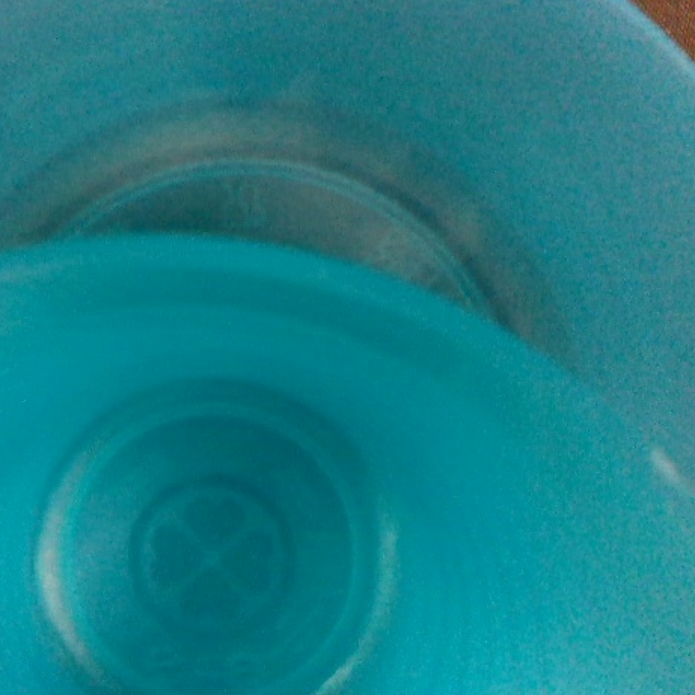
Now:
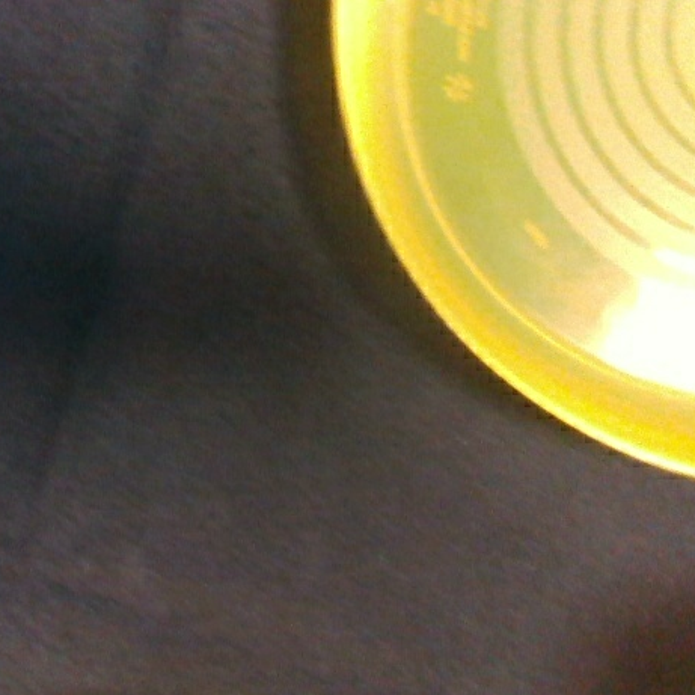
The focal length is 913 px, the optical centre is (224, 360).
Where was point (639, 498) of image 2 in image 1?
out of view
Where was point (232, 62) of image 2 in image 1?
out of view
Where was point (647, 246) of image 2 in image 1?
out of view
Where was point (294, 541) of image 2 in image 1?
out of view
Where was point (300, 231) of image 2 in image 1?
out of view
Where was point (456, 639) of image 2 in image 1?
out of view
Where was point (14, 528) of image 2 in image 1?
out of view
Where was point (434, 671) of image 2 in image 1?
out of view
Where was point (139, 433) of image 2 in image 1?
out of view
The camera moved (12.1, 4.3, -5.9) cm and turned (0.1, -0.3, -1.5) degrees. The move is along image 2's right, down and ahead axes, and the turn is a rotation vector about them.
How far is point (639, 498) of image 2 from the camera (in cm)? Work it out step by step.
In image 1: out of view, so can't triangulate
Estimated depth ≈ 19.3 cm
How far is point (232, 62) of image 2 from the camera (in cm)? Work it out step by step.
In image 1: out of view, so can't triangulate
Estimated depth ≈ 19.6 cm
